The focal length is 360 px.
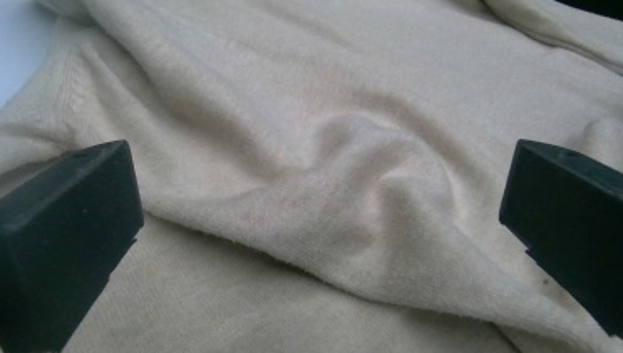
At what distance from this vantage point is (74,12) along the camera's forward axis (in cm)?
22.2

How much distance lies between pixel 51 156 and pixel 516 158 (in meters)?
0.172

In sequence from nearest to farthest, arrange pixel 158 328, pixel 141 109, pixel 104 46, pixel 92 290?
pixel 92 290 → pixel 158 328 → pixel 141 109 → pixel 104 46

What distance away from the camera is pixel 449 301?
0.447 feet

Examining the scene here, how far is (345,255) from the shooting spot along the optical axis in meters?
0.150

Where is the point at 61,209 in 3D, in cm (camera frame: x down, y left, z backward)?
(0.6, 4.2, -6.0)

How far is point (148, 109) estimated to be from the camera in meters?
0.186

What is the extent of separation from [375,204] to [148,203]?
98mm

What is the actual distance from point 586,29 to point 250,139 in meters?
0.388

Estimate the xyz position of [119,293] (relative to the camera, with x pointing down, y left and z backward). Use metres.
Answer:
(0.041, 0.068, -0.126)

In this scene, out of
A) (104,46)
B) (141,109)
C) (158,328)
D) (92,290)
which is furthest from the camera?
(104,46)

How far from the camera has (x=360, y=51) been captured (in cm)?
28.3

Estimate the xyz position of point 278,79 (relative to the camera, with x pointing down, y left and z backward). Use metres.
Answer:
(-0.062, 0.021, -0.233)

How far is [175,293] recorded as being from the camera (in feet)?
0.425

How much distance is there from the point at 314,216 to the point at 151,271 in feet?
0.215

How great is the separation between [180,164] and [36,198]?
0.103m

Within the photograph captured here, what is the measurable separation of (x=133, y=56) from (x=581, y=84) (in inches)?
13.35

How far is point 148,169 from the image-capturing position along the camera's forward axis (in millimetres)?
156

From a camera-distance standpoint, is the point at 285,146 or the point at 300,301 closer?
the point at 300,301

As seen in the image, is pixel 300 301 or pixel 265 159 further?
pixel 265 159

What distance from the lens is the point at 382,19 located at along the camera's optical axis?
333 millimetres

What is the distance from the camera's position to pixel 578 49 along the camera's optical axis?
33.6cm

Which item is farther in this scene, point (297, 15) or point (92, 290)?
point (297, 15)
